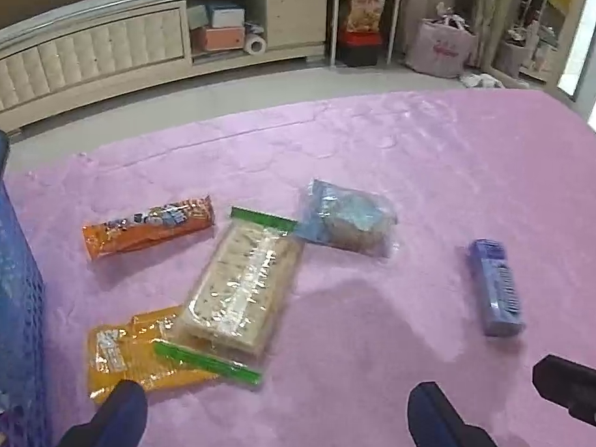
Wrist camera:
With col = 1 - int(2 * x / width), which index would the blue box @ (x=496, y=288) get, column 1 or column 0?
Column 0
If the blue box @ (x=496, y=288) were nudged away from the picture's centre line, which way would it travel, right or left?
Right
